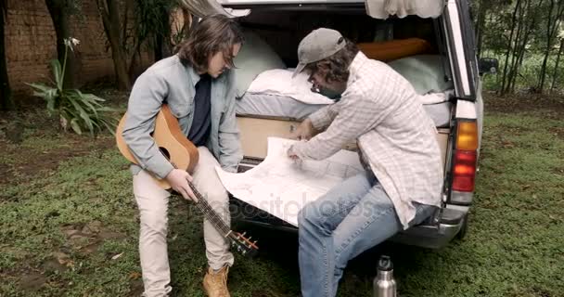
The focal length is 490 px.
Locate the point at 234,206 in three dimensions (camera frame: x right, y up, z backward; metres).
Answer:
(-0.27, -0.33, -2.77)

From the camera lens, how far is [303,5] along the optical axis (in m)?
2.78

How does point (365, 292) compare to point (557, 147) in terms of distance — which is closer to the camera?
point (365, 292)

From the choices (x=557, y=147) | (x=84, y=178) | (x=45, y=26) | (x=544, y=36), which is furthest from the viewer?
(x=544, y=36)

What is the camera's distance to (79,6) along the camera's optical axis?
10.3 meters

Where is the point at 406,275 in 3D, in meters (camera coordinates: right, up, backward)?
(0.77, -0.78, -3.02)

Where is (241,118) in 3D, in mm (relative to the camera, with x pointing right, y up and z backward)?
(-250, 187, -3021)

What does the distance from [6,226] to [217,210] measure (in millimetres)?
1942

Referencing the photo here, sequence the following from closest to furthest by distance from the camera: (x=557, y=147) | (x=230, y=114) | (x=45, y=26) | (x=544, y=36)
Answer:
(x=230, y=114) < (x=557, y=147) < (x=45, y=26) < (x=544, y=36)

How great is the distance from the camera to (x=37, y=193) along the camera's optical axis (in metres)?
4.22

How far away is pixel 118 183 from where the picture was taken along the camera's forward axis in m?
4.54

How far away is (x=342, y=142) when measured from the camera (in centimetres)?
226

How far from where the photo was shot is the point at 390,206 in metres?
2.20

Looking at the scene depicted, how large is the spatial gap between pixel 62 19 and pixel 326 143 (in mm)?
6458

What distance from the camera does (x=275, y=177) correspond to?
8.86ft

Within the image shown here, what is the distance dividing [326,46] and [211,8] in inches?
45.8

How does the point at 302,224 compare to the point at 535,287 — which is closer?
the point at 302,224

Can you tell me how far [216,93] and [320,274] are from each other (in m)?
1.10

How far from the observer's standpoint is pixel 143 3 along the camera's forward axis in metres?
9.50

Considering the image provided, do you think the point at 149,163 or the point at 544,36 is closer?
the point at 149,163

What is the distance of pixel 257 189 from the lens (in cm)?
257

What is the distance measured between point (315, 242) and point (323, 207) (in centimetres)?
17

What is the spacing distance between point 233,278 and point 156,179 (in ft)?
2.78
